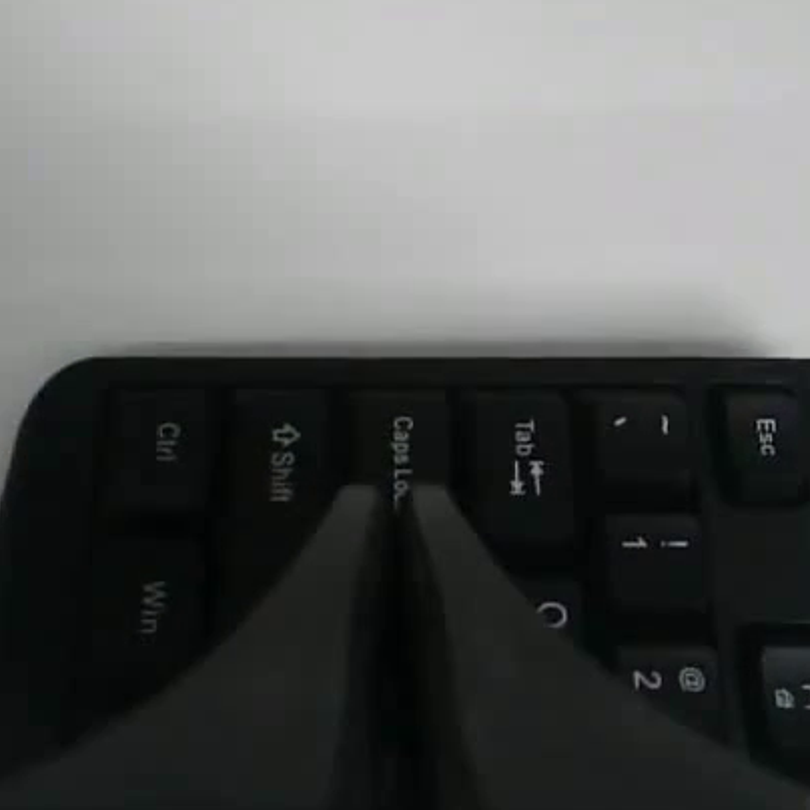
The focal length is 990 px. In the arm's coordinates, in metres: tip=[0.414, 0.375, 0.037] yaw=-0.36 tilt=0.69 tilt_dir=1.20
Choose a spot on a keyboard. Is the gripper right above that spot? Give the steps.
Keyboard: pixel (682, 522)
Where the gripper would land: (380, 625)
Error right in the picture ≈ 0.045 m
Error up in the picture ≈ 0.015 m
Picture right, in the arm's axes = (cos(yaw), sin(yaw)) = (cos(-0.36), sin(-0.36)) = (0.936, -0.352)
Picture up, in the arm's axes = (-sin(yaw), cos(yaw)) = (0.352, 0.936)
Move = error right * picture right + error up * picture up = 0.045 * (0.936, -0.352) + 0.015 * (0.352, 0.936) = (0.047, -0.002) m
New position = tip + move = (0.414, 0.375) + (0.047, -0.002) = (0.461, 0.373) m
Distance to move = sqrt(0.047^2 + (-0.002)^2) = 0.047 m
Lined up (within 0.02 m)? 0.047 >= 0.02, so no
